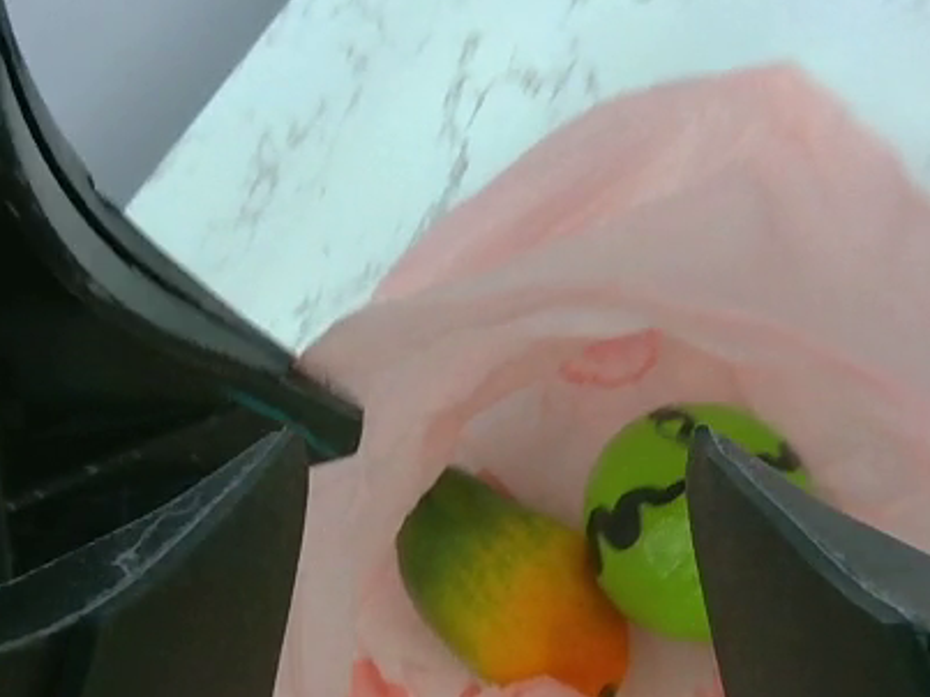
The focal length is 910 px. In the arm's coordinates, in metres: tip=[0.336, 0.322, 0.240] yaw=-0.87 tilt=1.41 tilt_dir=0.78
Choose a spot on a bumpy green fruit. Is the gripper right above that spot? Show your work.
Bumpy green fruit: pixel (635, 506)
Spot straight below the gripper: (771, 673)
Error right in the picture ~ -0.022 m
Error up in the picture ~ 0.042 m
Picture right, in the arm's axes = (cos(yaw), sin(yaw)) = (cos(-0.87), sin(-0.87)) = (0.645, -0.764)
Picture up, in the arm's axes = (-sin(yaw), cos(yaw)) = (0.764, 0.645)
Move = error right * picture right + error up * picture up = -0.022 * (0.645, -0.764) + 0.042 * (0.764, 0.645) = (0.018, 0.044) m
New position = tip + move = (0.336, 0.322) + (0.018, 0.044) = (0.354, 0.366) m
Length of the move = sqrt(0.018**2 + 0.044**2) = 0.048 m
Lined up (within 0.02 m)? 0.048 >= 0.02, so no
